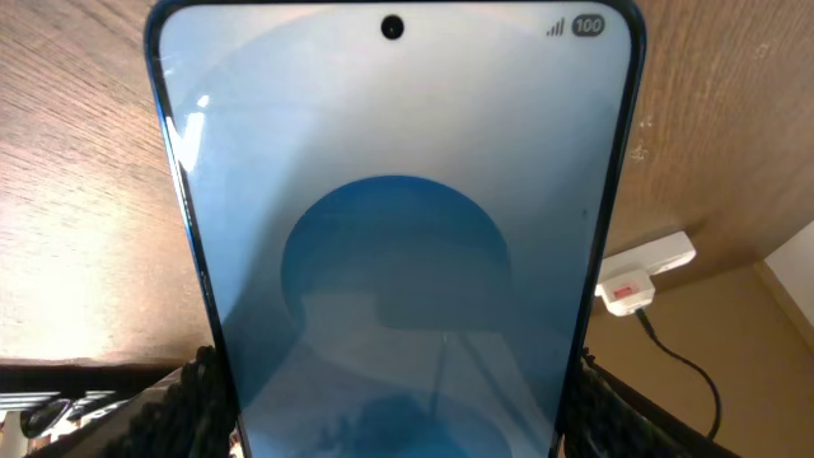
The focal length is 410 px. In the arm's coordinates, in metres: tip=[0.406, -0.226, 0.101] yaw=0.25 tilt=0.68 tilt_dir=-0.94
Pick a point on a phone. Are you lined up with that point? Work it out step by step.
Phone: at (397, 132)
Spot straight below the gripper: (404, 376)
Gap right in the image ≈ 0.008 m
Gap up in the image ≈ 0.047 m
Image right, in the arm's axes = (cos(yaw), sin(yaw)) = (cos(0.25), sin(0.25)) = (0.969, 0.247)
Image up, in the arm's axes = (-sin(yaw), cos(yaw)) = (-0.247, 0.969)
Move = gap right · image right + gap up · image up = 0.008 · (0.969, 0.247) + 0.047 · (-0.247, 0.969) = (-0.004, 0.048) m
Target = tip + move = (0.406, -0.226) + (-0.004, 0.048) = (0.402, -0.178) m
Distance to move = √((-0.004)² + 0.048²) = 0.048 m
Lined up (within 0.02 m)? 0.048 ≥ 0.02, so no
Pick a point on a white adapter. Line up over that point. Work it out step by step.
White adapter: at (626, 288)
Spot straight below the gripper: (404, 376)
Gap right in the image ≈ 0.261 m
Gap up in the image ≈ -0.308 m (as if seen from straight overhead; perspective puts the point's pixel above the landing spot)
Image right, in the arm's axes = (cos(yaw), sin(yaw)) = (cos(0.25), sin(0.25)) = (0.969, 0.247)
Image up, in the arm's axes = (-sin(yaw), cos(yaw)) = (-0.247, 0.969)
Move = gap right · image right + gap up · image up = 0.261 · (0.969, 0.247) + (-0.308) · (-0.247, 0.969) = (0.329, -0.234) m
Target = tip + move = (0.406, -0.226) + (0.329, -0.234) = (0.735, -0.460) m
Distance to move = √(0.329² + (-0.234)²) = 0.404 m
Lined up before moving (within 0.02 m)? 0.404 ≥ 0.02, so no
